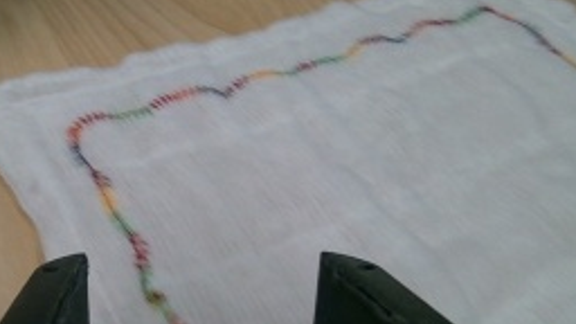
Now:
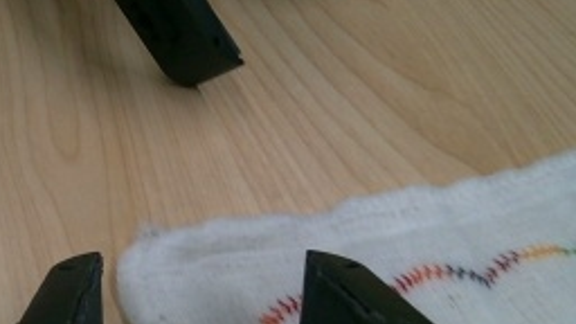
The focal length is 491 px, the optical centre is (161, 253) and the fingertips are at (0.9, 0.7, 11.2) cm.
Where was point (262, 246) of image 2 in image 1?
[69, 89]
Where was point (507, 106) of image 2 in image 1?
out of view
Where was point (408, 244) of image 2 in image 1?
[172, 77]
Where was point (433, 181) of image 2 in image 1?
[195, 40]
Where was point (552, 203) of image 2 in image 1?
[277, 47]
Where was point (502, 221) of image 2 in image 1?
[240, 59]
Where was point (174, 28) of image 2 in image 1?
out of view
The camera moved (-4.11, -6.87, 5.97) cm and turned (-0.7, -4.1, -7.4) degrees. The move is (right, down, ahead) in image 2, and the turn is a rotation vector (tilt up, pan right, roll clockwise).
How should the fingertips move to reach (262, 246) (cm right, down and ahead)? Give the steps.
In image 1: (69, 89)
Lens distortion: small
Without the rotation = (69, 89) rotated by (0.7, 4.1, 7.4) degrees = (127, 76)
Shift in y = 76 - 246 = -170 px
Pixels from centre = 76 - 253 = -177 px
Depth = (focal length · move down - pixels from centre · move ahead) / shift = (491 · (-6.87) - (-177) · 5.97) / (-170) = (-3373.17 - (-1056.69)) / (-170) = -2316.48 / (-170) = 13.6 cm
Right of the camera = (x - centre x) · depth / focal length = (262 - 161) · 13.6 / 491 = 2.8 cm
Down from the camera = (y - centre y) · depth / focal length = (246 - 253) · 13.6 / 491 = -0.2 cm
Offset = (right, down, depth) - fingertips = (2.8, -0.2, 13.6) - (0.9, 0.7, 11.2) = (1.9, -0.9, 2.4) cm
Would the fingertips close on that exact spot? no
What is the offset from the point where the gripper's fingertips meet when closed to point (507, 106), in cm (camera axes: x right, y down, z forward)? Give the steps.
In image 1: out of view, so can't triangulate
Depth by eye ≈ 16.6 cm
Right of the camera = (x - centre x) · depth / focal length = (507 - 161) · 16.6 / 491 = 11.7 cm
Down from the camera = (y - centre y) · depth / focal length = (106 - 253) · 16.6 / 491 = -5.0 cm
Offset = (right, down, depth) - fingertips = (11.7, -5.0, 16.6) - (0.9, 0.7, 11.2) = (10.8, -5.7, 5.4) cm
Would the fingertips close on that exact spot? no
